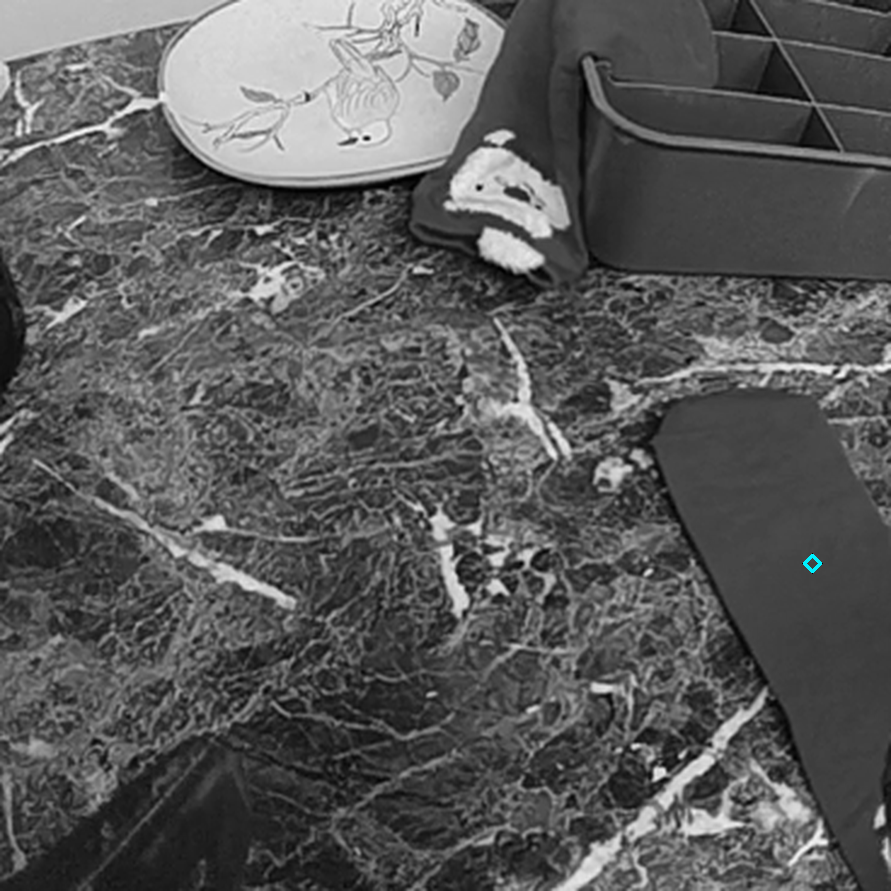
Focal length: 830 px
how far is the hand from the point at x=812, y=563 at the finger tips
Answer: Approx. 21.9cm
